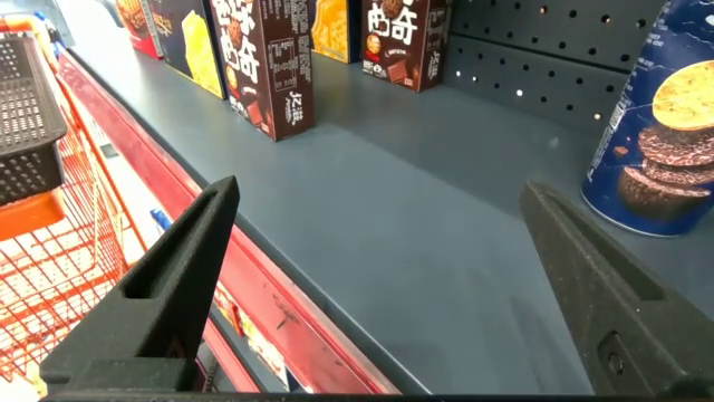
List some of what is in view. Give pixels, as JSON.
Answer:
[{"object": "grey shelf", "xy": [447, 268]}]

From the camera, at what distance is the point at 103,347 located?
6.6 cm

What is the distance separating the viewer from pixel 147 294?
0.267 ft

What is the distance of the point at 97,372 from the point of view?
0.198 ft

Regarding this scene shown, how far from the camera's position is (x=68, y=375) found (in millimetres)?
62

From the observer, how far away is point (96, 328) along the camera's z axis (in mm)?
69

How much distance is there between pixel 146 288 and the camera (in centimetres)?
8.2
